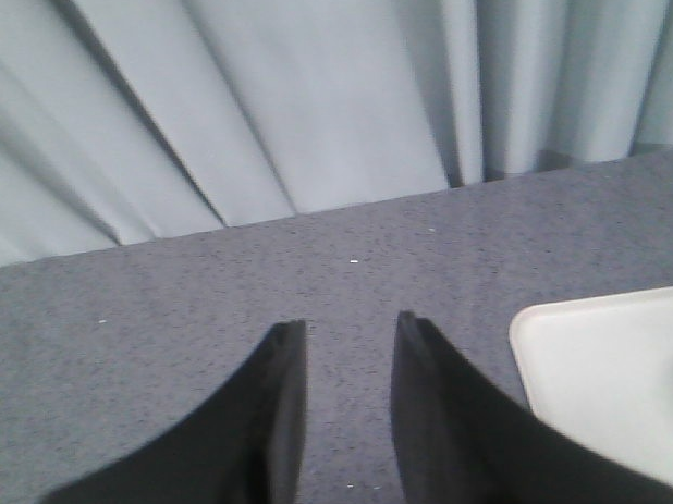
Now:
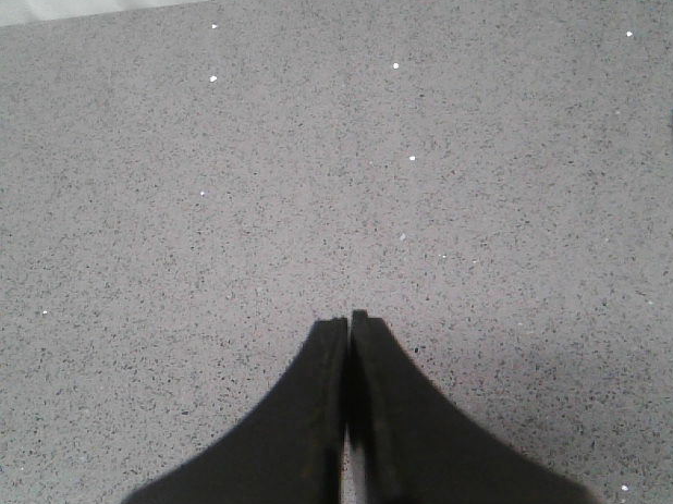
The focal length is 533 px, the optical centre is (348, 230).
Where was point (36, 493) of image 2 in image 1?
out of view
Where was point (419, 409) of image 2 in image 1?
on the gripper
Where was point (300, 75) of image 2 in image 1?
[200, 312]
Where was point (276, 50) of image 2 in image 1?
[177, 288]
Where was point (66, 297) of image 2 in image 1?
out of view
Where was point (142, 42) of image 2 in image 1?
[49, 289]
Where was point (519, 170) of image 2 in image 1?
hidden
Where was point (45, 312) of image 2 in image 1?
out of view
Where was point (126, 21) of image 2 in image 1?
[33, 267]
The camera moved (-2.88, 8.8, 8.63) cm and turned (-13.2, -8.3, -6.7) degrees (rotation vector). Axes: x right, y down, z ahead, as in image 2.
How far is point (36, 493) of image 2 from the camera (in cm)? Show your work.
Same point in image 1: out of view, so can't triangulate
Depth by eye ≈ 38.8 cm
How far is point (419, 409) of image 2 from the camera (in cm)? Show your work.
Same point in image 1: it moves with the camera, so can't triangulate
Depth by eye ≈ 8.1 cm
